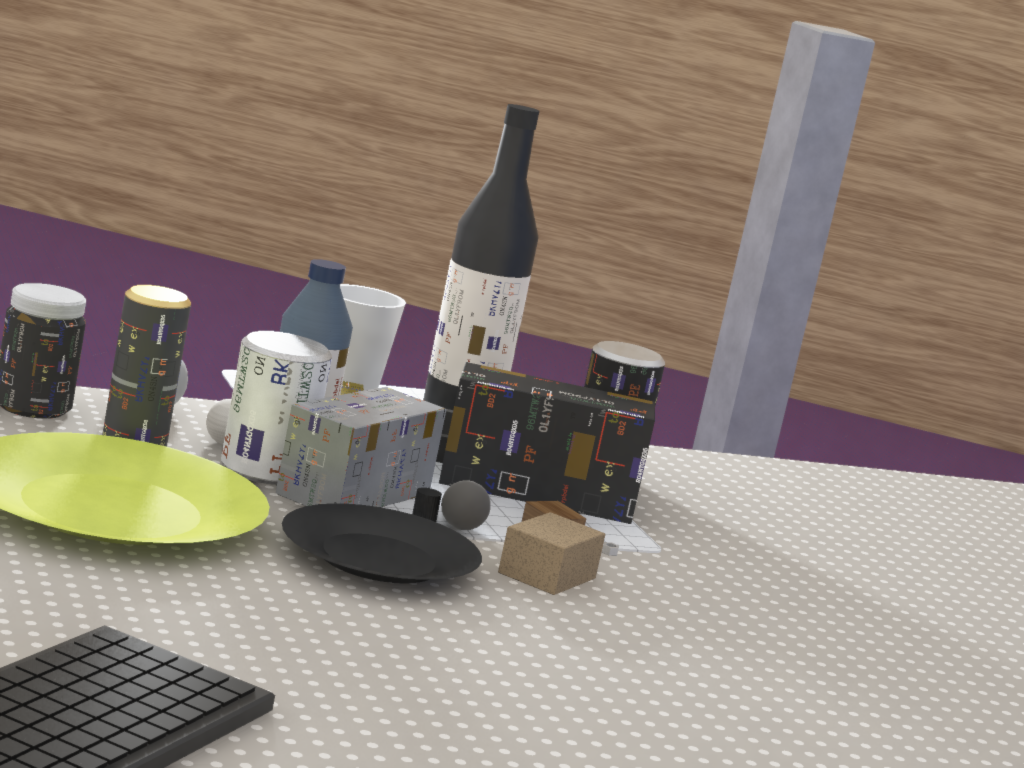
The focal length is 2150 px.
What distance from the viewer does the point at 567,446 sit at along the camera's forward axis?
1817 millimetres

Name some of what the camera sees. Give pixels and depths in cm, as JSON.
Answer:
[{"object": "box", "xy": [551, 553], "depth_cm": 162.4}, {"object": "can", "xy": [147, 364], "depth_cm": 171.2}]

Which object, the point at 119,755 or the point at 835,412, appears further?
the point at 835,412

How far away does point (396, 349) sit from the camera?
4.885 m

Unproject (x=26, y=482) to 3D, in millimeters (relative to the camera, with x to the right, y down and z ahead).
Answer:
(-366, 74, 1619)

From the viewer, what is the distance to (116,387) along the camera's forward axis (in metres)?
1.725

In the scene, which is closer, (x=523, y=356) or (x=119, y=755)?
(x=119, y=755)

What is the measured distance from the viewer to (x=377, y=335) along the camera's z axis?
1993 millimetres

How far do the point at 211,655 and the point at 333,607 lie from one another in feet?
0.469

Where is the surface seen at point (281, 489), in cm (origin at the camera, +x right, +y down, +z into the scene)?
(-18.4, 8.4, 171.4)

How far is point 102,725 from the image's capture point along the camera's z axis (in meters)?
1.218

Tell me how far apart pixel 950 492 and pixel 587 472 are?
0.502m

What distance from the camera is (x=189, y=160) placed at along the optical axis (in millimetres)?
5381

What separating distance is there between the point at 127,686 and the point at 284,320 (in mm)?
580

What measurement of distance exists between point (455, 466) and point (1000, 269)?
136.05 inches

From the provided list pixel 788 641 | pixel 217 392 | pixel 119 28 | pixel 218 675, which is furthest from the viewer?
pixel 119 28

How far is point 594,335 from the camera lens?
5.274m

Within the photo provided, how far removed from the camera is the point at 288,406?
1719 millimetres
